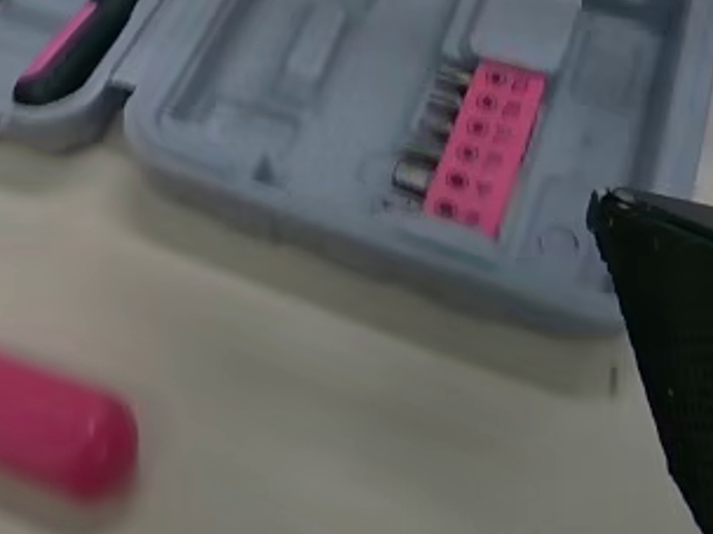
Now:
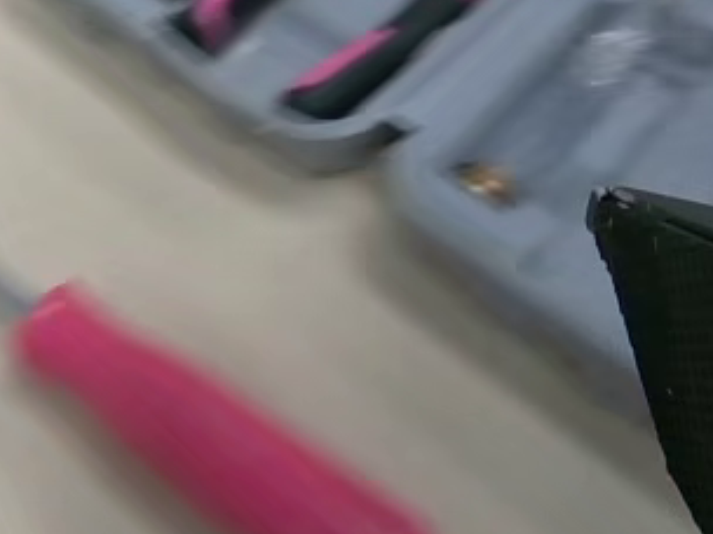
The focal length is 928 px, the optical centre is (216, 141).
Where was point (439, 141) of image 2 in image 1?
[165, 88]
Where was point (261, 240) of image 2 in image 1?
[34, 223]
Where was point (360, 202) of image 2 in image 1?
[113, 165]
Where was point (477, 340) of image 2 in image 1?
[246, 254]
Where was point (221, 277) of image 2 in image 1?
[5, 268]
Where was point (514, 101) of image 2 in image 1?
[223, 35]
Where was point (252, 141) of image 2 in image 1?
[3, 136]
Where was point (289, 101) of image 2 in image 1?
[24, 91]
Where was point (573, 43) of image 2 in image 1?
out of view
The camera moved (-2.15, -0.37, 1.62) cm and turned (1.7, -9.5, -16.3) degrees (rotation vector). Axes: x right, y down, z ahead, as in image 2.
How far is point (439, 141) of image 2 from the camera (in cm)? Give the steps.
Match in image 1: (165, 88)
Lens distortion: small
Corrected for the turn = (165, 88) rotated by (-1.7, 9.5, 16.3) degrees = (330, 125)
Disparity in x = 330 - 439 = -109 px
Pixels from centre = 330 - 216 = 114 px
Depth = (focal length · move right - pixels from centre · move ahead) / disparity = (928 · (-2.15) - 114 · 1.62) / (-109) = (-1995.2 - 184.68) / (-109) = -2179.88 / (-109) = 20.0 cm
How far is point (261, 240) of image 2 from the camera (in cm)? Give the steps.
Match in image 1: (34, 223)
Lens distortion: small
Corrected for the turn = (34, 223) rotated by (-1.7, 9.5, 16.3) degrees = (169, 217)
Disparity in x = 169 - 261 = -92 px
Pixels from centre = 169 - 216 = -47 px
Depth = (focal length · move right - pixels from centre · move ahead) / disparity = (928 · (-2.15) - (-47) · 1.62) / (-92) = (-1995.2 - (-76.14)) / (-92) = -1919.06 / (-92) = 20.9 cm
